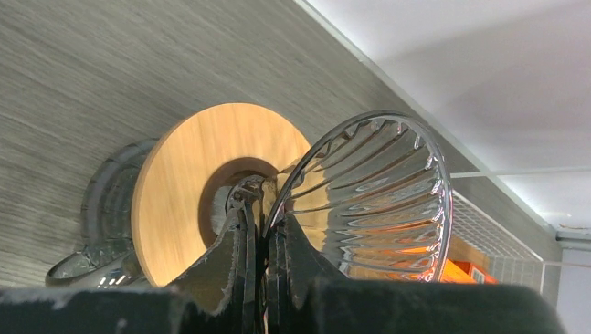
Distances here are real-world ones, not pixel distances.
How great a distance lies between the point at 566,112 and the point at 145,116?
47.1 centimetres

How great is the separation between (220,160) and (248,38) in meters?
0.180

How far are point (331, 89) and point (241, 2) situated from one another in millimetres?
126

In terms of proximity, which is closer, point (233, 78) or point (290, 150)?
point (290, 150)

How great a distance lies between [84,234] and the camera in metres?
0.252

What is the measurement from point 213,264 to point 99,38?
23.7 cm

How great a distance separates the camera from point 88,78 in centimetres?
25.8

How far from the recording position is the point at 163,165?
0.601ft

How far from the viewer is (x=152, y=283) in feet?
0.603

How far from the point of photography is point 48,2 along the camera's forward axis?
0.244 meters

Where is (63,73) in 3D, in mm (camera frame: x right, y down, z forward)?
(-152, -61, 248)

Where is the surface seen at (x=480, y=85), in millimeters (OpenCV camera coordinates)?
(214, -95, 472)

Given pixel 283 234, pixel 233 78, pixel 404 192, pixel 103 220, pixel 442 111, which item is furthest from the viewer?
pixel 442 111

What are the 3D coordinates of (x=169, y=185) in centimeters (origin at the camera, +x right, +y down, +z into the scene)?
(-6.0, 0.9, 18.4)

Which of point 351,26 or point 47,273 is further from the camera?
point 351,26

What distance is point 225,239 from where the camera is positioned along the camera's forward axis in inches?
4.24

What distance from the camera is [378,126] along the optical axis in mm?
163

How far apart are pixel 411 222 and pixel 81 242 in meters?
0.207

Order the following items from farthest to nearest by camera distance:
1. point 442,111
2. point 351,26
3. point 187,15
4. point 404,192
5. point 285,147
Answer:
point 442,111 → point 351,26 → point 187,15 → point 285,147 → point 404,192

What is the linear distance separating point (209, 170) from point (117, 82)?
4.95 inches

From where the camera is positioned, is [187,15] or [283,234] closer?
[283,234]

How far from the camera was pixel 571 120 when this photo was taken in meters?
0.492

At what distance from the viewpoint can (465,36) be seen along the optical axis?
405 millimetres
